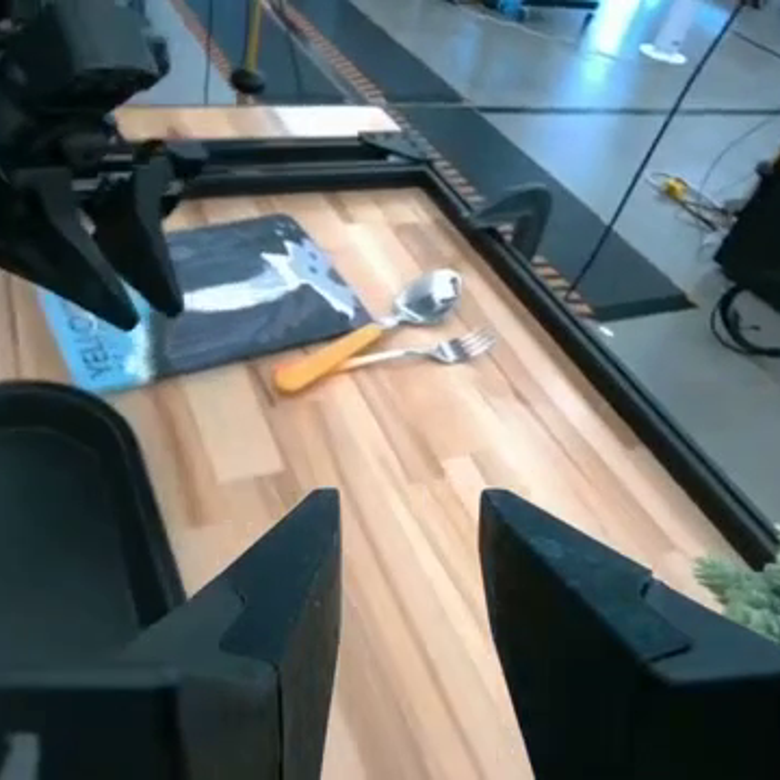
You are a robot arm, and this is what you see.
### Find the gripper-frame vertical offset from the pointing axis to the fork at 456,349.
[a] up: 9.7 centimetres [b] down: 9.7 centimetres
b

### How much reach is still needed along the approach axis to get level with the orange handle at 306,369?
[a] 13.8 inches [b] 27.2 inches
a

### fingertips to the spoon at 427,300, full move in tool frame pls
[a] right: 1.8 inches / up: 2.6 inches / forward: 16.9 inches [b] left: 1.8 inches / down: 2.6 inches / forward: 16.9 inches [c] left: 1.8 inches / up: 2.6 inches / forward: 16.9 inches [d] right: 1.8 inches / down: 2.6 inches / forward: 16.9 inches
d

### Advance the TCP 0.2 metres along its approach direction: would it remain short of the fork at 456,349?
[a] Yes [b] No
a

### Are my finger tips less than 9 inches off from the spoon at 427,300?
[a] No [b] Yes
a

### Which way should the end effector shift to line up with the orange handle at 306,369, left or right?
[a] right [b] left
b

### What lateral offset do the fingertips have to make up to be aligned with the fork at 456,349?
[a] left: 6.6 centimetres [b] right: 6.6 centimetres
b

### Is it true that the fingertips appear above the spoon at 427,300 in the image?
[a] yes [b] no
b

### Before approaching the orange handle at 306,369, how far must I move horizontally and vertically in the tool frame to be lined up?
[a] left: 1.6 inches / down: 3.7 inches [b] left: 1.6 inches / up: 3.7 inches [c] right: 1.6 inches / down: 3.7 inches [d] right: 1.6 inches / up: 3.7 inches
a

